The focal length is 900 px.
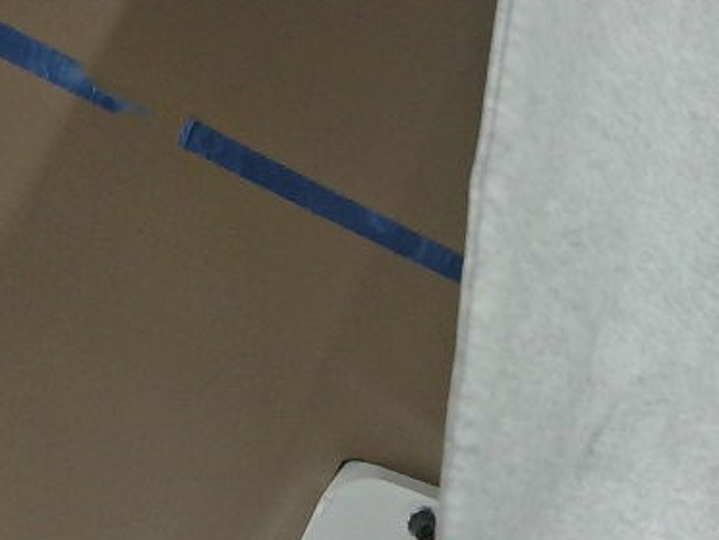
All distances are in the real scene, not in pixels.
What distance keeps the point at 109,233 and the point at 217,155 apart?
0.04 m

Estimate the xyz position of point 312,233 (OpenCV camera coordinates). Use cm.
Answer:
(-1.7, -1.3, 31.8)

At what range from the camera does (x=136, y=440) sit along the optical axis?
32.3 cm

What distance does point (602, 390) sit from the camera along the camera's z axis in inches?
11.01

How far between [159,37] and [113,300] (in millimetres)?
91

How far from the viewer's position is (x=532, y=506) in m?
0.25

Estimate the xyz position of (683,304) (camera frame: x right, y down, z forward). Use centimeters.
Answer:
(10.5, 1.1, 29.1)

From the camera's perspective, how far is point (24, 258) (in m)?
0.30

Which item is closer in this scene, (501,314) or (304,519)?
(501,314)

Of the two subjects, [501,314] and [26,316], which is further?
[26,316]

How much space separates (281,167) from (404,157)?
0.04 m

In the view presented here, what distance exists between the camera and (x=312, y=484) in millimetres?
341

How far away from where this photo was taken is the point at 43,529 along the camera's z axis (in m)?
0.32

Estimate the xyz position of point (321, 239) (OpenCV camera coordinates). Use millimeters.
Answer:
(-13, -11, 319)

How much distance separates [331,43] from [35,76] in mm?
98

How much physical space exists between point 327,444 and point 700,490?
13.0 cm

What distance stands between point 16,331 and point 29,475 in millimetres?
52

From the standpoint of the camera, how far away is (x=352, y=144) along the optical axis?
316 millimetres

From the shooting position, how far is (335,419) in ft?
1.10

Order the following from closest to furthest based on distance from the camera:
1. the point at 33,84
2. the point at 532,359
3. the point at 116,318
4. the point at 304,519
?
the point at 532,359 < the point at 33,84 < the point at 116,318 < the point at 304,519

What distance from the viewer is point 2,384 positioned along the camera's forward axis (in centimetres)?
30.8

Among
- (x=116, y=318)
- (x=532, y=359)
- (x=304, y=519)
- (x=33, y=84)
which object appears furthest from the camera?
(x=304, y=519)

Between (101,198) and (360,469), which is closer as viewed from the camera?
(101,198)
